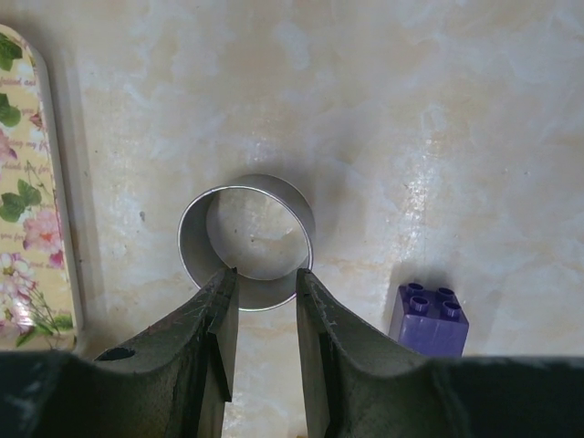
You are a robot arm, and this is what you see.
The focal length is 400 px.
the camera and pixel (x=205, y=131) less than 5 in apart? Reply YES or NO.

NO.

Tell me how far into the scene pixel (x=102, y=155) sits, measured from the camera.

9.3 in.

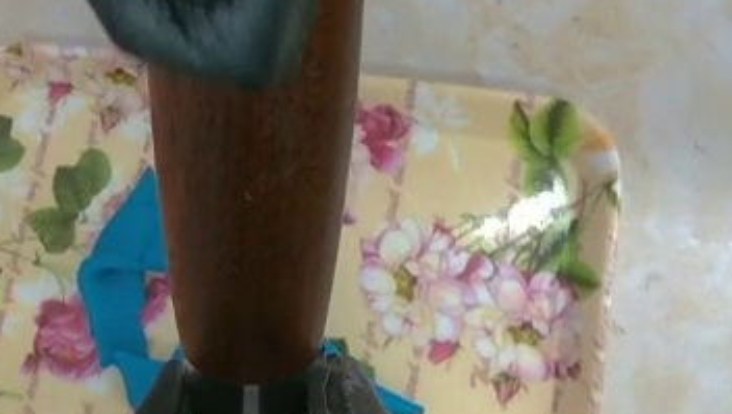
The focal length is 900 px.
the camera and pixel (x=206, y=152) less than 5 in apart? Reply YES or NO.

YES.

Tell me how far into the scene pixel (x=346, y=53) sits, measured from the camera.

4.0 in.

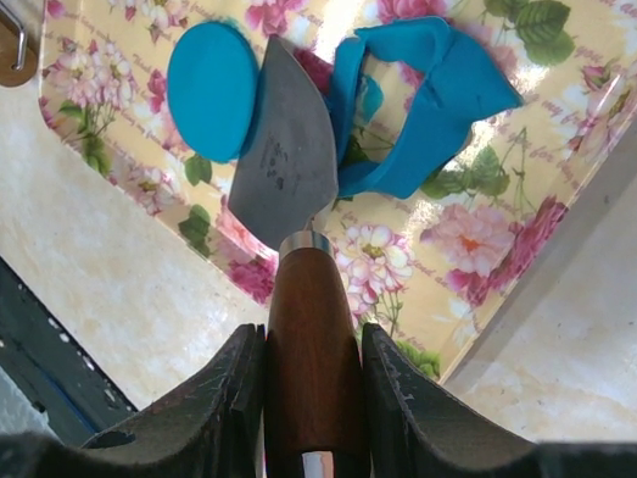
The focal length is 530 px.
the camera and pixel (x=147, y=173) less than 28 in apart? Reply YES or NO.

YES.

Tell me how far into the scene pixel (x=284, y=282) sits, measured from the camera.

6.2 in.

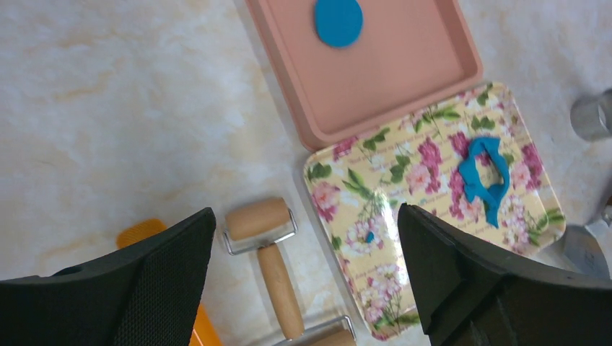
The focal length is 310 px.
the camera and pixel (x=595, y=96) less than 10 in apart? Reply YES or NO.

NO.

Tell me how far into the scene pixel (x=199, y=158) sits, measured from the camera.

12.6 in.

